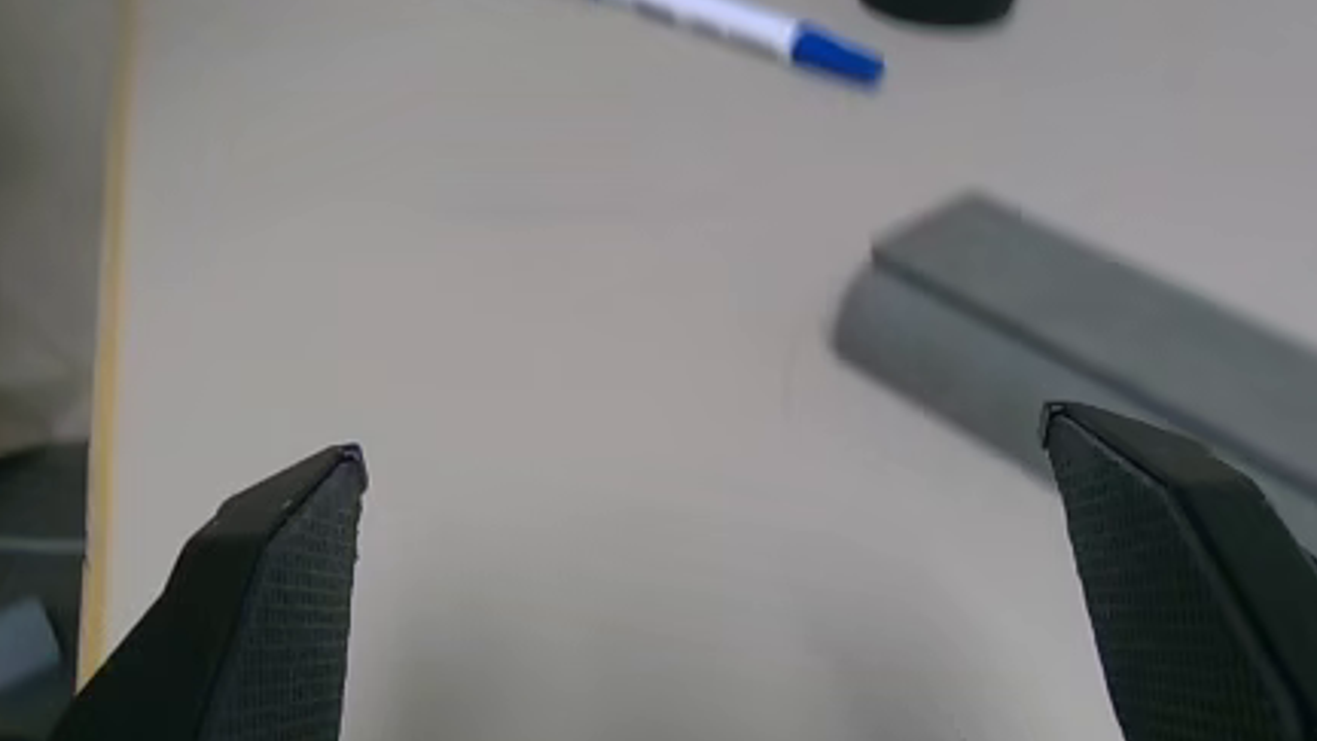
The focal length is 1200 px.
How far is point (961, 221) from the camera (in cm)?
28.1
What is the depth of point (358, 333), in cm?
28.8
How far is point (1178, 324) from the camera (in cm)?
25.3
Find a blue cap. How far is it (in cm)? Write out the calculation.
Pixel: (818, 50)
Opposite edges: (794, 40), (878, 76)
Span in the image = sqrt((878 - 794)^2 + (76 - 40)^2) = 91 px
Real span: about 3.1 cm
Depth = focal length * real span / span in the image = 1200 * 3.1 / 91 = 40.9 cm
